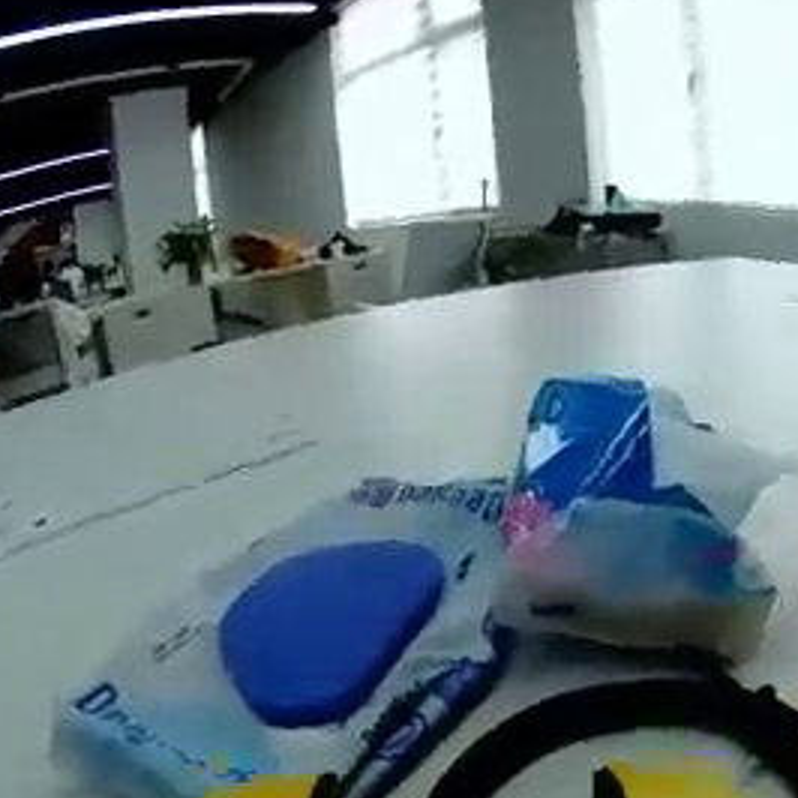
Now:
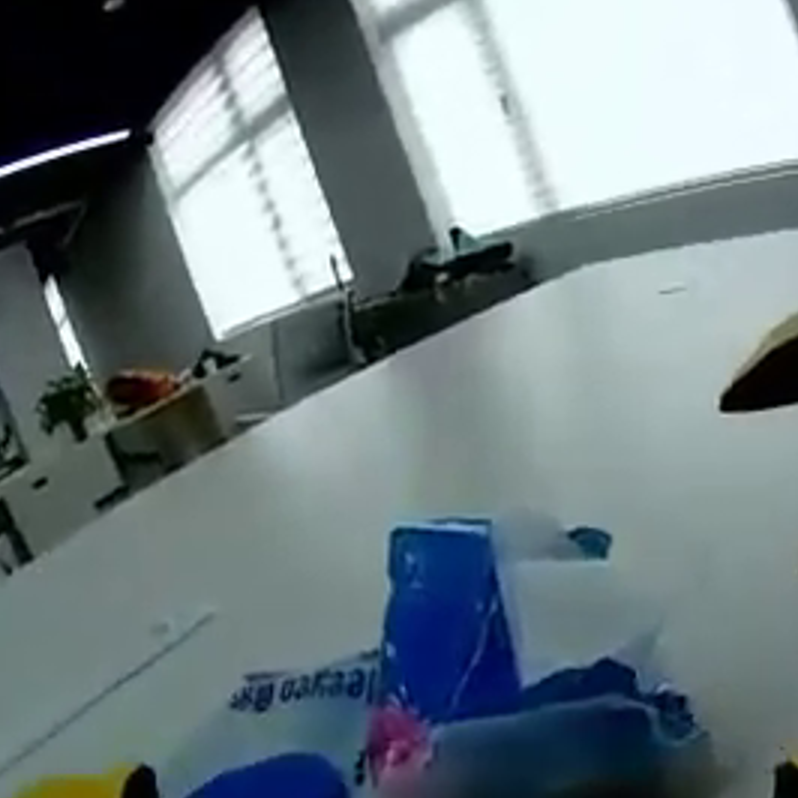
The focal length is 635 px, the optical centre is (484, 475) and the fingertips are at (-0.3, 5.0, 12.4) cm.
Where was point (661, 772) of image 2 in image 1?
[736, 606]
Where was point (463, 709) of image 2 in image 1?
[606, 502]
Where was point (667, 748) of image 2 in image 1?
[742, 590]
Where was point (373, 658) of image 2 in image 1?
[496, 482]
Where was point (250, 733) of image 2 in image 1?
[362, 521]
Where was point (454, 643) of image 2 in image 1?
[595, 457]
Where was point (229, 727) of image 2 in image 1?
[339, 514]
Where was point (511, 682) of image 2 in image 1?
[647, 482]
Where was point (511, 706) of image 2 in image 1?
[644, 498]
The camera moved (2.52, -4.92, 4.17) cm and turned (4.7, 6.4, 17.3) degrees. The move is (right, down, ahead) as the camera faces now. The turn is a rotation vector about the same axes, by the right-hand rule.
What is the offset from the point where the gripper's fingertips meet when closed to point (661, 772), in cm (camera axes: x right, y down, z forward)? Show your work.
Same point in image 1: (736, 606)
Lens distortion: too large to triangulate
Depth ≈ 17.4 cm
Right of the camera ≈ 5.4 cm
Down from the camera ≈ 9.1 cm
From the fingertips = (right, down, depth) - fingertips = (5.4, 9.1, 17.4) - (-0.3, 5.0, 12.4) = (5.7, 4.1, 5.0) cm
Is that point where the fingertips would close? no
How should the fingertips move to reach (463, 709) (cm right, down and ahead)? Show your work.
Same point in image 1: (606, 502)
Lens distortion: small
Corrected for the turn = (606, 502) rotated by (-4.7, -6.4, -17.3) degrees = (545, 526)
Disparity in y = 526 - 709 = -183 px
Pixels from centre = 526 - 475 = 51 px
Depth = (focal length · move down - pixels from centre · move ahead) / disparity = (635 · (-4.92) - 51 · 4.17) / (-183) = (-3124.2 - 212.67) / (-183) = -3336.87 / (-183) = 18.2 cm
Right of the camera ≈ -0.6 cm
Down from the camera ≈ 7.0 cm
From the fingertips = (right, down, depth) - fingertips = (-0.6, 7.0, 18.2) - (-0.3, 5.0, 12.4) = (-0.3, 2.0, 5.8) cm
Is that point where the fingertips would close? no
